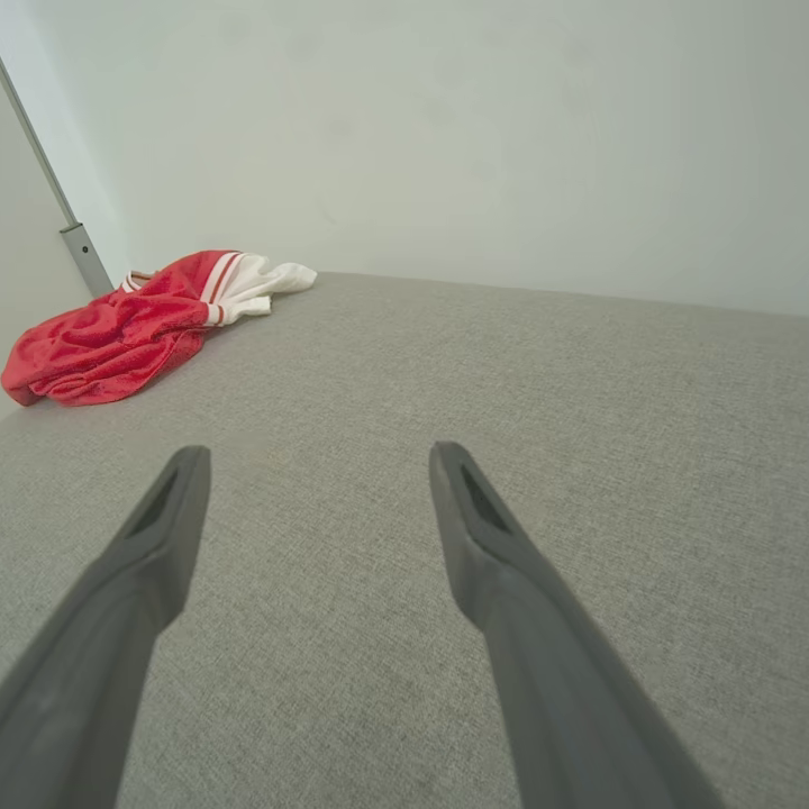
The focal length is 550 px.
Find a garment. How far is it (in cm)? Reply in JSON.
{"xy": [92, 355], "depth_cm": 43.6}
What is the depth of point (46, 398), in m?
0.483
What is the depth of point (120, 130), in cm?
90.9
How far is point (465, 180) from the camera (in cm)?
57.7
